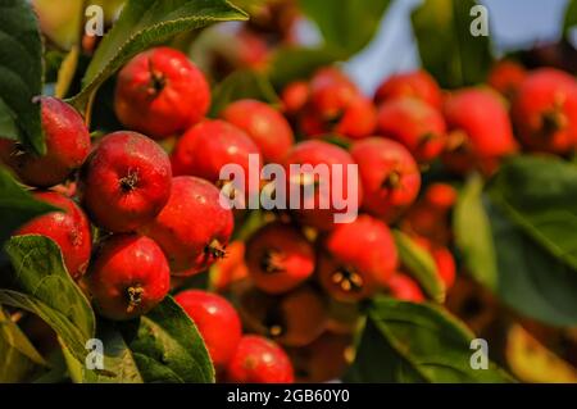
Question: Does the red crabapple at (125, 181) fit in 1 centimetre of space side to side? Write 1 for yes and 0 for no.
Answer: 0

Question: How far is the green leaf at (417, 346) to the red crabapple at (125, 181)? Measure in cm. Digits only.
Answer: 12.4

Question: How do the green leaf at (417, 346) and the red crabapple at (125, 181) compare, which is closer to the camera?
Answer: red crabapple

